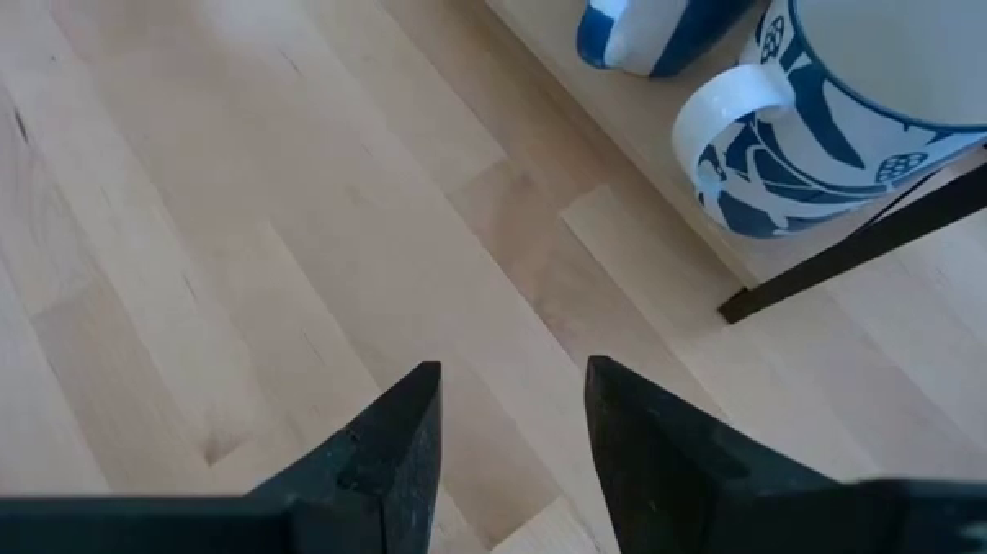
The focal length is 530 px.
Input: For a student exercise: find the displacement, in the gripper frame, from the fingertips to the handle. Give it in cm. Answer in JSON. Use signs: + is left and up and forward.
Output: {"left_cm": -8.3, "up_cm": 5.9, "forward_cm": 9.0}
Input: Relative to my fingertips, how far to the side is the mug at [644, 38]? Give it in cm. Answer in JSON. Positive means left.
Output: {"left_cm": -7.3}
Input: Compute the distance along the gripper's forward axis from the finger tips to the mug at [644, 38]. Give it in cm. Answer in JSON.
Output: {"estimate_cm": 17.5}
